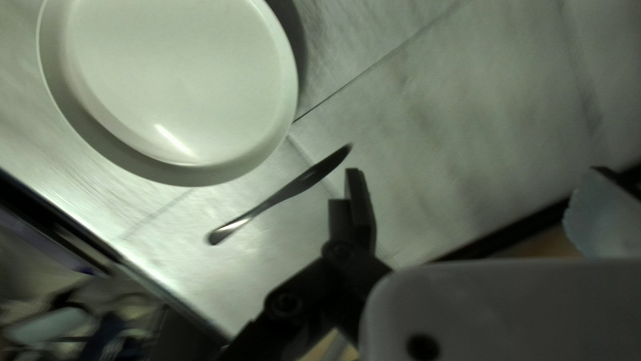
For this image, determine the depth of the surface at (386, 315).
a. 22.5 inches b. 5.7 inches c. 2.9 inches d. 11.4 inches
c
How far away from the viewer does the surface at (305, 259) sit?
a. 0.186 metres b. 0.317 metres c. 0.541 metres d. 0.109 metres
c
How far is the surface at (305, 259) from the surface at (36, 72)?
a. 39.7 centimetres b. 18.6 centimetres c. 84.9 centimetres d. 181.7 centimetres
a
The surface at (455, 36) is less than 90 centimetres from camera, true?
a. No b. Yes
b
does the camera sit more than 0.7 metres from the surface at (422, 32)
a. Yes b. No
b
